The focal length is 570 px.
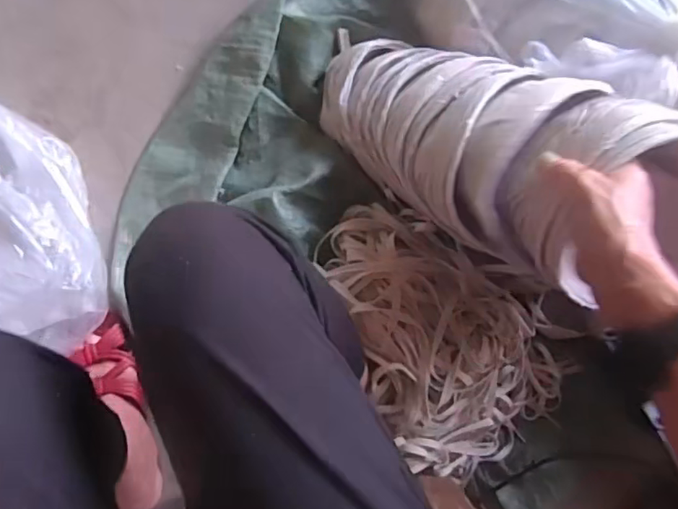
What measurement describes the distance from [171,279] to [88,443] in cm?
14.9

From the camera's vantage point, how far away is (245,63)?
26.38 inches

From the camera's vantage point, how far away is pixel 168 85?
723 mm

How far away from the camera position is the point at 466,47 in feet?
2.05

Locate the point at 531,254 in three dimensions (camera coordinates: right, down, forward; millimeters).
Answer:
(158, 1, 469)

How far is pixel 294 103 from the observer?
68.9 cm

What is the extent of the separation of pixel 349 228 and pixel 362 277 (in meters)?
0.07

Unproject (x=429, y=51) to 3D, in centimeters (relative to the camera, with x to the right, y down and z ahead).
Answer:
(9.5, -21.3, 60.5)

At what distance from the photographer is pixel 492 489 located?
2.235ft

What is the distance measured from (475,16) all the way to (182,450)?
0.52 m

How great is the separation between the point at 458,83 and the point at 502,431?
41.7cm

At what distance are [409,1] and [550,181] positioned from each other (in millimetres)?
416

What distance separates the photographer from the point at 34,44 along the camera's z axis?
2.349ft

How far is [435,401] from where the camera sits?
582 millimetres

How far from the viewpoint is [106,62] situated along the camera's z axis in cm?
72.4

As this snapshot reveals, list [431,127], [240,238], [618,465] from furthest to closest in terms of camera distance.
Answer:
1. [618,465]
2. [431,127]
3. [240,238]

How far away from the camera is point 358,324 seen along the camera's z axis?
580 millimetres

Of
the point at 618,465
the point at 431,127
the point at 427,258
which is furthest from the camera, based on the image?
the point at 618,465

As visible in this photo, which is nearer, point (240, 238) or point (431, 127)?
point (240, 238)

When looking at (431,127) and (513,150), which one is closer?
(513,150)

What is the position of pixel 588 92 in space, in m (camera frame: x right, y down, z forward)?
(0.202, -0.131, 0.464)

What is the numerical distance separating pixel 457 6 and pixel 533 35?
0.09 meters

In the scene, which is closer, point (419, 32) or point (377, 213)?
point (377, 213)
